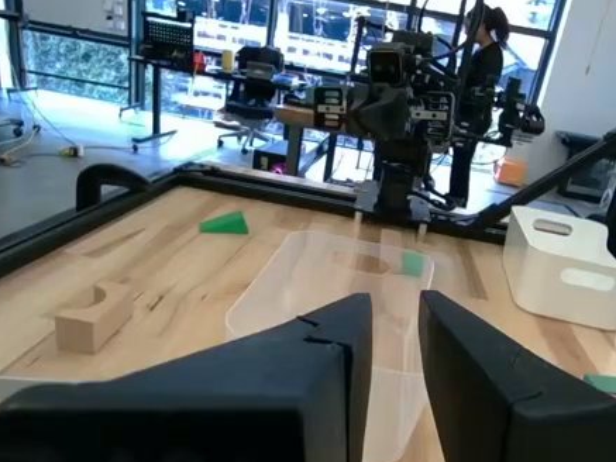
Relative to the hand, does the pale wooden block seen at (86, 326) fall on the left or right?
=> Left
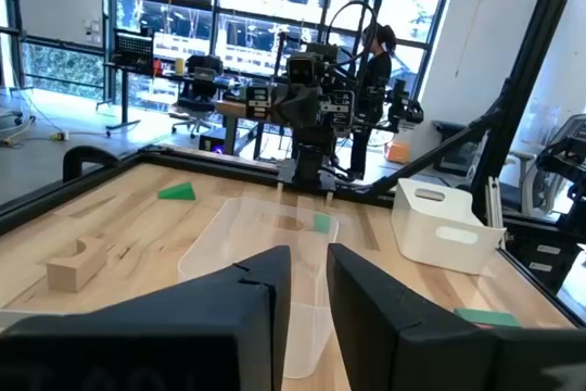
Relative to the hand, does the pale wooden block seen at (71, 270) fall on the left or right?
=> Left
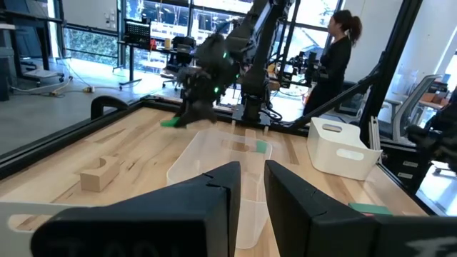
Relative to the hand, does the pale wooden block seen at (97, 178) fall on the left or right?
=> Left
